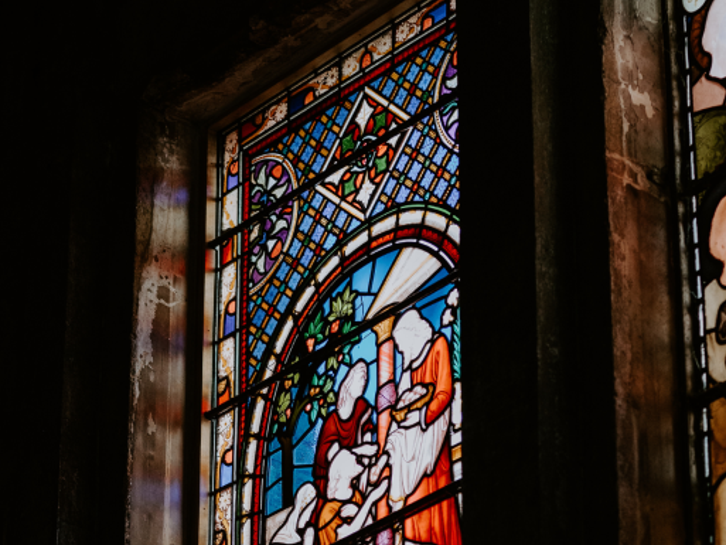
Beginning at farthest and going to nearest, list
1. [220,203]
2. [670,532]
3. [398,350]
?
[220,203] > [398,350] > [670,532]

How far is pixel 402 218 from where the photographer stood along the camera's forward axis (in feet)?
28.6

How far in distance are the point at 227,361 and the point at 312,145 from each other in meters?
0.82

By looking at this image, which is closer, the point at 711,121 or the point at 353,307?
the point at 711,121

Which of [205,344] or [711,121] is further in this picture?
[205,344]

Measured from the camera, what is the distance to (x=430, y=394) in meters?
8.15

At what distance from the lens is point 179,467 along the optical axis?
916 cm

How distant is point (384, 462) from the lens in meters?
8.25

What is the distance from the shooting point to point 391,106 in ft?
29.7

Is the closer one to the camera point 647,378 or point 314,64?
point 647,378

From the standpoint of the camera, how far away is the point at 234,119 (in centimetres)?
1010

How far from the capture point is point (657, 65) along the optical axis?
7.66m

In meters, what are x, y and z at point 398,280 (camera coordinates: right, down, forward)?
(0.11, 0.03, 8.59)

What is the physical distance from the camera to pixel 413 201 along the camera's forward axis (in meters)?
8.67

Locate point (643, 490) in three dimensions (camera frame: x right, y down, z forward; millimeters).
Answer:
(697, 542, 6702)

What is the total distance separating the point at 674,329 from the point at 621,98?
2.30ft

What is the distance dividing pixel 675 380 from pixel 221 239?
303cm

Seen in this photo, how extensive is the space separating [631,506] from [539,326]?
0.56 m

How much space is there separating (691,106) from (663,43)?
0.25m

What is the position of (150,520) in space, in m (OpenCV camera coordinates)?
(-0.71, 0.82, 8.94)

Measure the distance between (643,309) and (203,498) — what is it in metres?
2.44

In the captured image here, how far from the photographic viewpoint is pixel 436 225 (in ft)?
27.8

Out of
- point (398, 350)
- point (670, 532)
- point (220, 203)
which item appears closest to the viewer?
point (670, 532)
